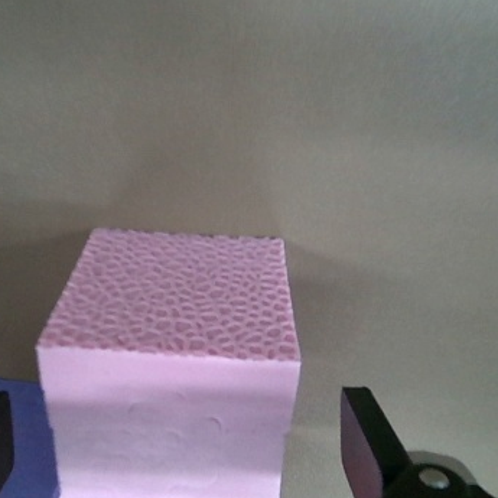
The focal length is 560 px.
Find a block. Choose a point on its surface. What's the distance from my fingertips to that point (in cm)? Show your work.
Where the fingertips would meet: at (177, 399), depth: about 16.4 cm
Block: at (171, 352), depth: about 12.5 cm
Forward = object depth - fingertip depth = 12.5 - 16.4 = -3.9 cm
Right of the fingertips: about 0.1 cm
Down from the fingertips: about -2.5 cm
Total distance = sqrt(forward^2 + right^2 + down^2) = sqrt((-3.9)^2 + 0.1^2 + (-2.5)^2) = 4.6 cm
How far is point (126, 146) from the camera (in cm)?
16.6
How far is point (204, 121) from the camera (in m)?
0.16
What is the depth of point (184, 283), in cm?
15.0
